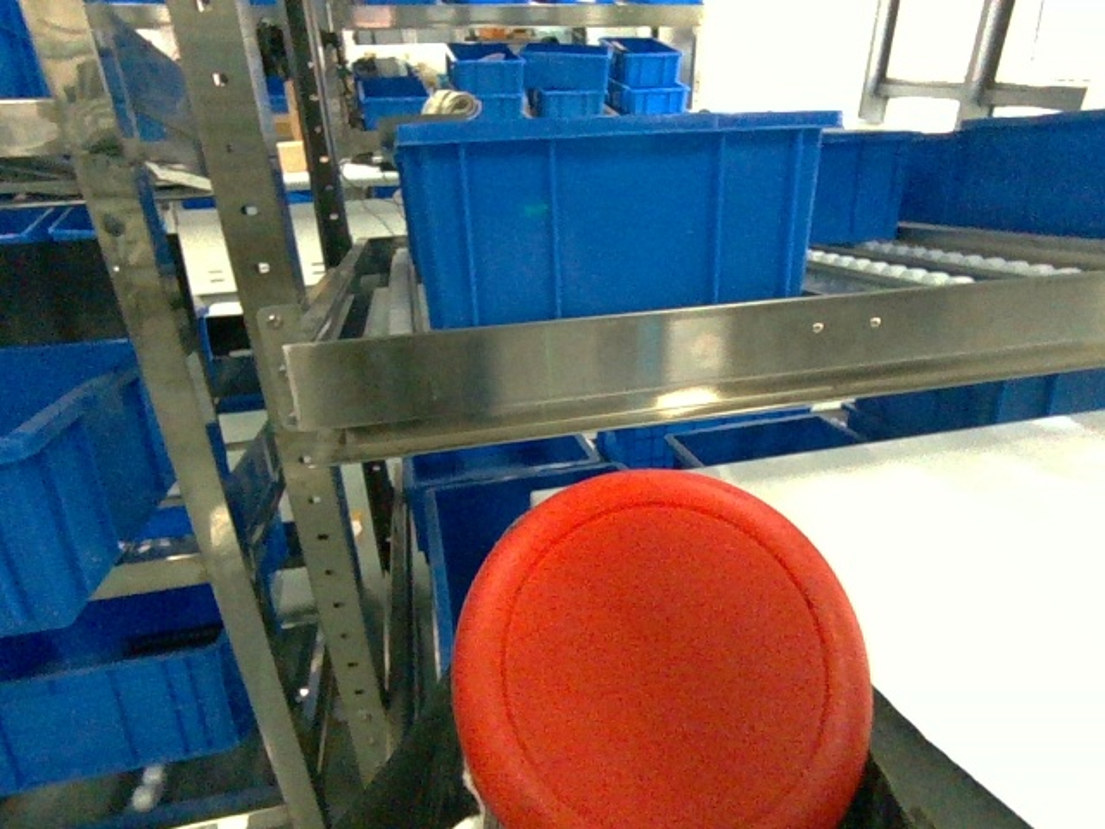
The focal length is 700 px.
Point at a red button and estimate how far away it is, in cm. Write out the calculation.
Pixel: (665, 657)
Edge pixels: (454, 649), (865, 649)
Size in pixels = 865 - 454 = 411 px
Physical size ~ 3.9 cm
Depth = focal length * physical size / size in pixels = 700 * 3.9 / 411 = 6.6 cm
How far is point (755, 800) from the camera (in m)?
0.06
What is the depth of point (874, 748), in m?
0.07
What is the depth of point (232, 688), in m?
0.92
